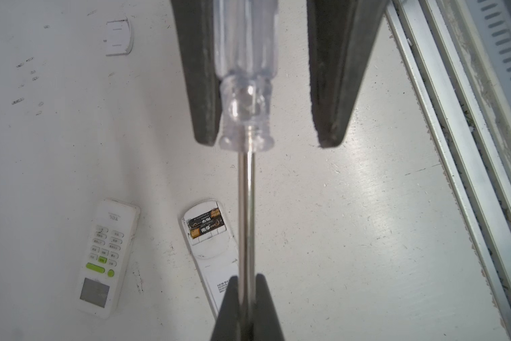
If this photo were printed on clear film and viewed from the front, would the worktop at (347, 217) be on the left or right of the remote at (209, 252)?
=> Right.
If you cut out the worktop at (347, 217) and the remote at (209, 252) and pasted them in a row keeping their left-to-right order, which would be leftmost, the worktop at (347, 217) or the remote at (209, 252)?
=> The remote.
